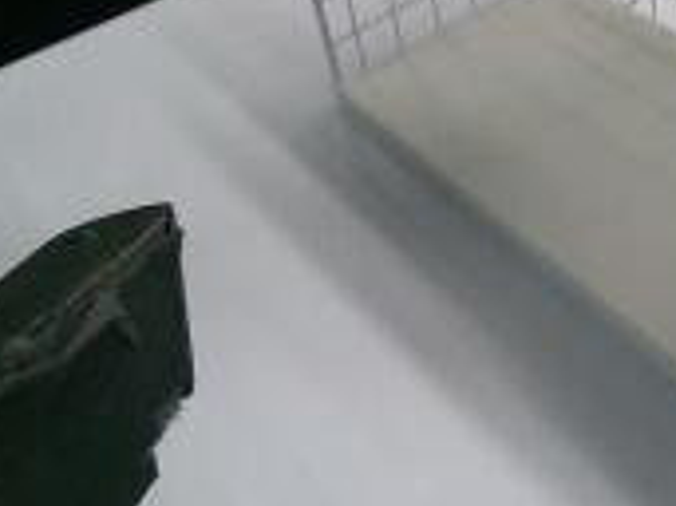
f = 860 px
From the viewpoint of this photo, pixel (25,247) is 44 centimetres away.
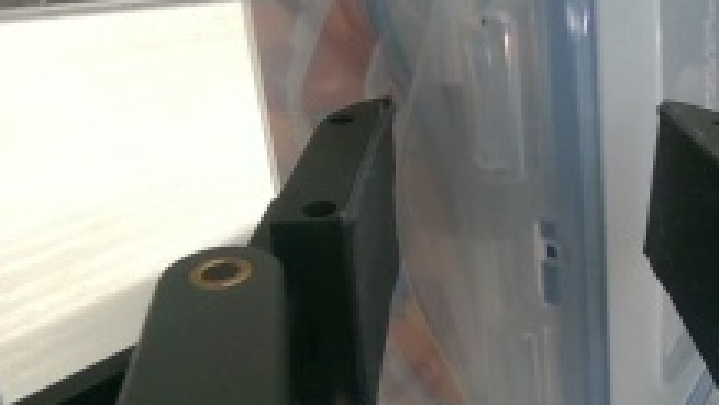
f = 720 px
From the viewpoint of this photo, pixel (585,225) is 10 centimetres away.
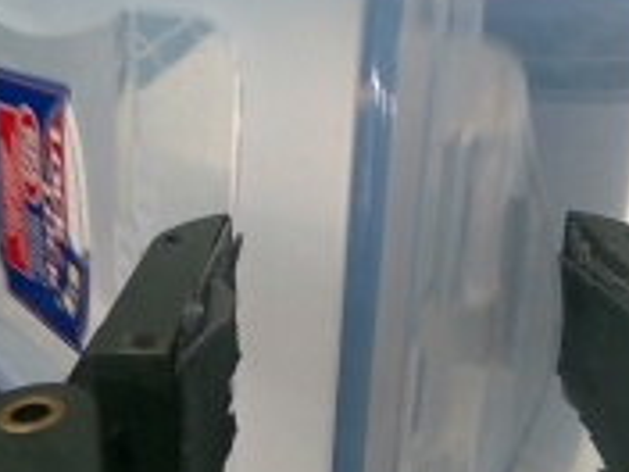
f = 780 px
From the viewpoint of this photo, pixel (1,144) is 22 centimetres away.
